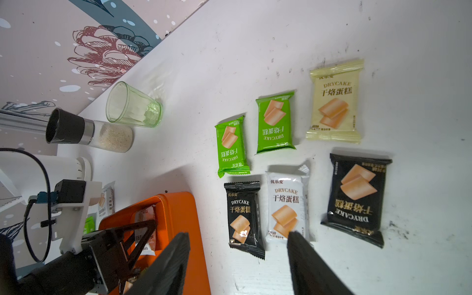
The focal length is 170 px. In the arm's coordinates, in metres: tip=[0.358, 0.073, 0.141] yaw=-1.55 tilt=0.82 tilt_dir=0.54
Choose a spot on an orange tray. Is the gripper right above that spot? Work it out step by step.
Orange tray: at (176, 209)
Where the gripper would land: (283, 212)
Error right in the image ≈ -0.151 m
Error up in the image ≈ -0.004 m
Image right, in the arm's axes = (cos(yaw), sin(yaw)) = (cos(-1.55), sin(-1.55)) = (0.021, -1.000)
Image up, in the arm's axes = (-sin(yaw), cos(yaw)) = (1.000, 0.021)
Move = error right · image right + error up · image up = -0.151 · (0.021, -1.000) + (-0.004) · (1.000, 0.021) = (-0.007, 0.151) m
New position = tip + move = (0.358, 0.073) + (-0.007, 0.151) = (0.351, 0.224) m
Distance to move = √((-0.007)² + 0.151²) = 0.151 m
Lined up (within 0.02 m)? 0.151 ≥ 0.02, so no
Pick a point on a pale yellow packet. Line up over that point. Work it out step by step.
Pale yellow packet: at (335, 80)
Where the gripper would land: (283, 212)
Error right in the image ≈ 0.069 m
Error up in the image ≈ 0.141 m
Image right, in the arm's axes = (cos(yaw), sin(yaw)) = (cos(-1.55), sin(-1.55)) = (0.021, -1.000)
Image up, in the arm's axes = (-sin(yaw), cos(yaw)) = (1.000, 0.021)
Move = error right · image right + error up · image up = 0.069 · (0.021, -1.000) + 0.141 · (1.000, 0.021) = (0.142, -0.066) m
New position = tip + move = (0.358, 0.073) + (0.142, -0.066) = (0.500, 0.007) m
Distance to move = √(0.142² + (-0.066)²) = 0.157 m
Lined up before the move (within 0.02 m)? 0.157 ≥ 0.02, so no
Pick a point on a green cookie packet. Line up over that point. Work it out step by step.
Green cookie packet: at (231, 155)
Where the gripper would land: (283, 212)
Error right in the image ≈ -0.071 m
Error up in the image ≈ 0.070 m
Image right, in the arm's axes = (cos(yaw), sin(yaw)) = (cos(-1.55), sin(-1.55)) = (0.021, -1.000)
Image up, in the arm's axes = (-sin(yaw), cos(yaw)) = (1.000, 0.021)
Move = error right · image right + error up · image up = -0.071 · (0.021, -1.000) + 0.070 · (1.000, 0.021) = (0.069, 0.072) m
New position = tip + move = (0.358, 0.073) + (0.069, 0.072) = (0.427, 0.145) m
Distance to move = √(0.069² + 0.072²) = 0.100 m
Lined up before the move (within 0.02 m)? 0.100 ≥ 0.02, so no
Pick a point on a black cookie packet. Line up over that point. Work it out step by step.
Black cookie packet: at (358, 184)
Where the gripper would land: (283, 212)
Error right in the image ≈ 0.077 m
Error up in the image ≈ 0.030 m
Image right, in the arm's axes = (cos(yaw), sin(yaw)) = (cos(-1.55), sin(-1.55)) = (0.021, -1.000)
Image up, in the arm's axes = (-sin(yaw), cos(yaw)) = (1.000, 0.021)
Move = error right · image right + error up · image up = 0.077 · (0.021, -1.000) + 0.030 · (1.000, 0.021) = (0.032, -0.076) m
New position = tip + move = (0.358, 0.073) + (0.032, -0.076) = (0.390, -0.003) m
Distance to move = √(0.032² + (-0.076)²) = 0.082 m
Lined up before the move (within 0.02 m)? 0.082 ≥ 0.02, so no
